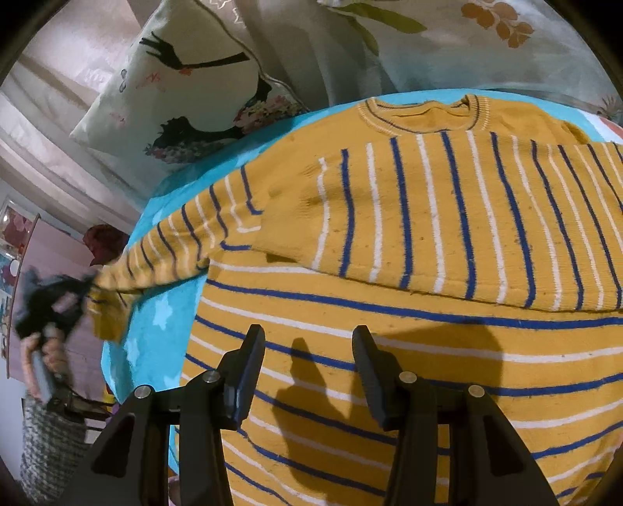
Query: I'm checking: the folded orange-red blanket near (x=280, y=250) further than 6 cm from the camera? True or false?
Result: I can't spot any folded orange-red blanket.
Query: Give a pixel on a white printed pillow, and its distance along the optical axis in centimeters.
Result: (x=187, y=90), 20.5 cm
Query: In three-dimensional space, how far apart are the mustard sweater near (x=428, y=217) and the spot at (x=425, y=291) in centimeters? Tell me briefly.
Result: That's roughly 4.9 cm.
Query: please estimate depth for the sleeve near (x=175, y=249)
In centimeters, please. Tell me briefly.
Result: Approximately 26.0 cm.
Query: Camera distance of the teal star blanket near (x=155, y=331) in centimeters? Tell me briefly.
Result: The depth is 26.7 cm.
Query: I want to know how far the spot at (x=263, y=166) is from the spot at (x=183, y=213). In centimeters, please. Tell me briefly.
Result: That's roughly 10.6 cm.
